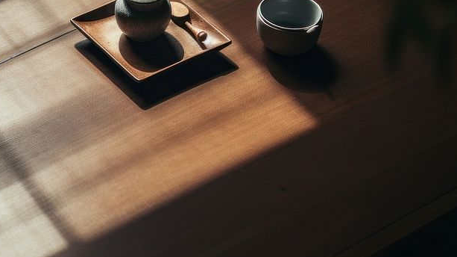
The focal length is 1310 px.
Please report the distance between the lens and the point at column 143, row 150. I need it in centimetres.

169.7 centimetres

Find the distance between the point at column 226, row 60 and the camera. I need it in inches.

71.4 inches

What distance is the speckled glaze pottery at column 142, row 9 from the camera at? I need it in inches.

69.1 inches

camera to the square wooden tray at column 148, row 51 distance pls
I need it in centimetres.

180.4 centimetres

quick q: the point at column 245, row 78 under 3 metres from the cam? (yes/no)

Yes

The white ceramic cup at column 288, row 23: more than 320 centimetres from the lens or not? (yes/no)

No

